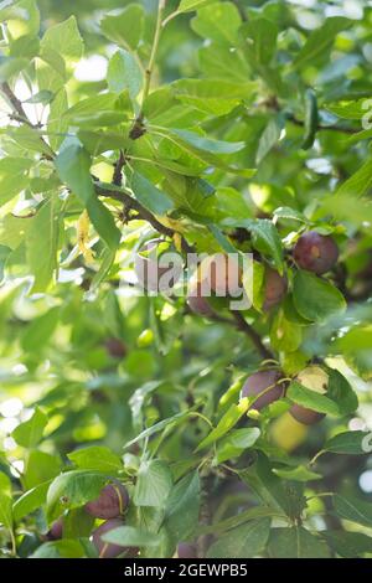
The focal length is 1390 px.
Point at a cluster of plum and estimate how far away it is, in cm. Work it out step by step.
Pixel: (232, 273)
Opposite edges: (140, 280), (336, 258)
Apparent size = sqrt((336 - 140)**2 + (280 - 258)**2) = 197 px
Real size ~ 14.7 cm
Depth = focal length * real size / apparent size = 1390 * 14.7 / 197 = 103.7 cm
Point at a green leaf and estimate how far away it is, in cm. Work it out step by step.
Pixel: (86, 191)
Opposite edges: (63, 148), (115, 248)
Apparent size = sqrt((115 - 63)**2 + (248 - 148)**2) = 113 px
Real size ~ 7.3 cm
Depth = focal length * real size / apparent size = 1390 * 7.3 / 113 = 89.8 cm
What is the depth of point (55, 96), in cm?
96.2
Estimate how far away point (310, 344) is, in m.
1.076
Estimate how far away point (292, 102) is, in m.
1.259
